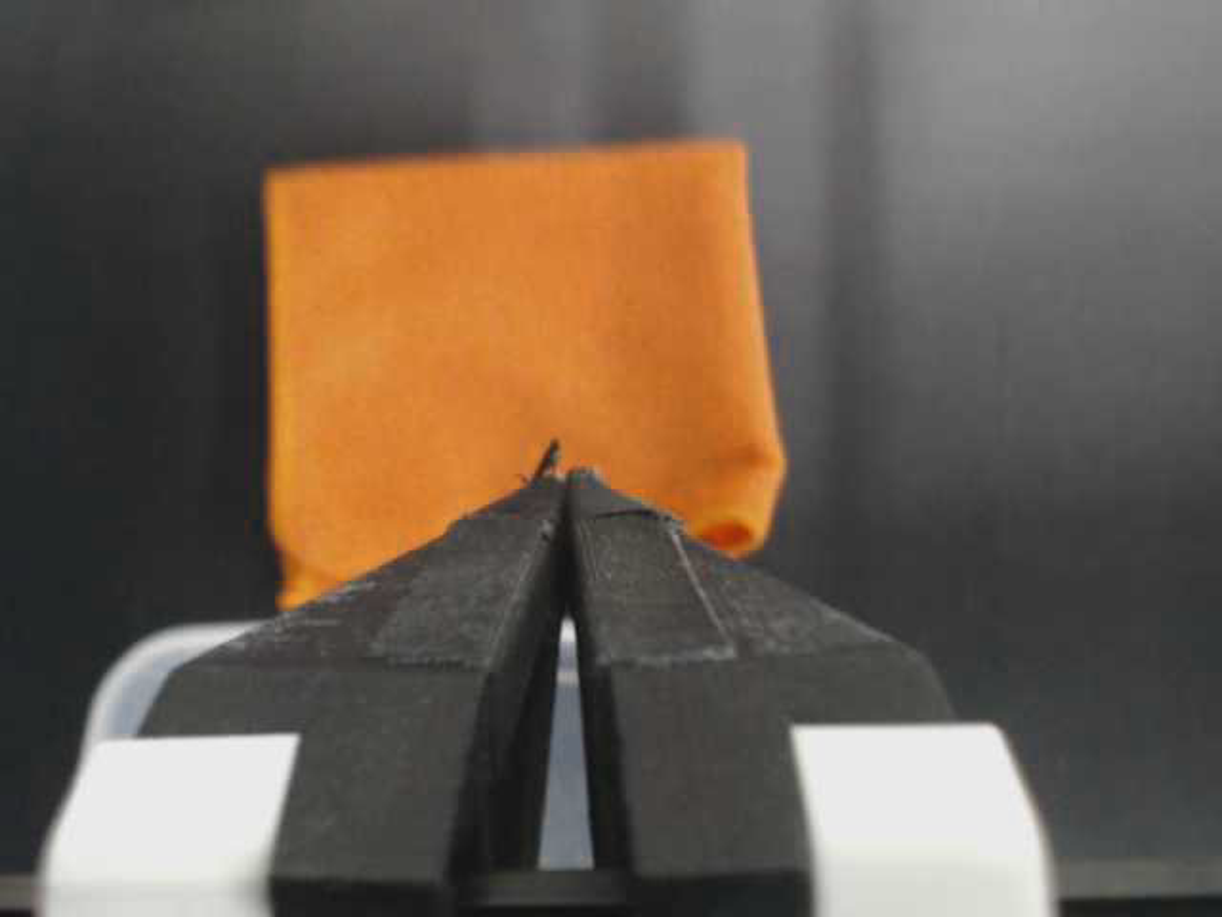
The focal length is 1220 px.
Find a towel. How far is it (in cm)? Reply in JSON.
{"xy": [472, 310], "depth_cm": 39.3}
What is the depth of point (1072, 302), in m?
0.404
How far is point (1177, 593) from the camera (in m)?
0.386
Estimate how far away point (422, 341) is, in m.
0.391
